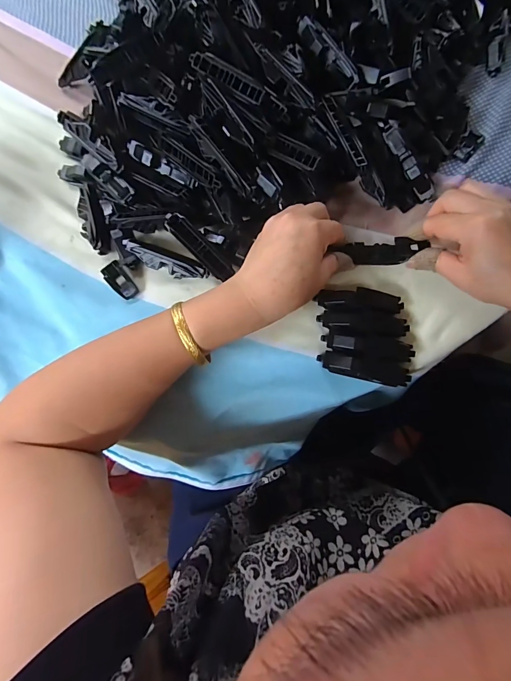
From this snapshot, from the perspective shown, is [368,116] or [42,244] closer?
[368,116]

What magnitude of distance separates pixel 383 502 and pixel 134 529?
37.39 inches

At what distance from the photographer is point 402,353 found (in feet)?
0.995

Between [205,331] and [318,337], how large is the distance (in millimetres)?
106

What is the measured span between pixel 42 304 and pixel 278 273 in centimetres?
23.3

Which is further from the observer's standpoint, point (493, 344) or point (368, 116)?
point (493, 344)

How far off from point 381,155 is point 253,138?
0.124 metres

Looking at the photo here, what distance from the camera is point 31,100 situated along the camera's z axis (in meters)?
0.404

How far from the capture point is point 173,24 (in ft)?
1.019

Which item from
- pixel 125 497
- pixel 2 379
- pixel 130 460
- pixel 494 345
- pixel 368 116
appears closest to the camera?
pixel 368 116

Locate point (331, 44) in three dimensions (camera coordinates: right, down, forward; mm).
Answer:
(74, -282, 311)

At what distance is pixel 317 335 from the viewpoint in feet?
1.032

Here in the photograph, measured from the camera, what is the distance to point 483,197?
9.95 inches

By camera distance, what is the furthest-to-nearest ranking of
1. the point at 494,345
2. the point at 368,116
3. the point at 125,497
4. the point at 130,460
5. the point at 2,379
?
the point at 125,497 → the point at 494,345 → the point at 130,460 → the point at 2,379 → the point at 368,116

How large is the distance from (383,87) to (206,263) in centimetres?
25.4

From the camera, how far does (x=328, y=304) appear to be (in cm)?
31.8

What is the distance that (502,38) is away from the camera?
1.111ft

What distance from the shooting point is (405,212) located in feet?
1.077

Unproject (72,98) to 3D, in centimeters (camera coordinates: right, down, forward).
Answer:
(-20.3, -27.5, 40.5)

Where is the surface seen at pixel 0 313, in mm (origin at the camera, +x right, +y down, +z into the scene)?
(-234, -28, 354)

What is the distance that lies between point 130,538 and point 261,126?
1164mm

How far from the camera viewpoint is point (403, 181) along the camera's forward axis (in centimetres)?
32.1

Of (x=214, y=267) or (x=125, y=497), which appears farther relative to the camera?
(x=125, y=497)
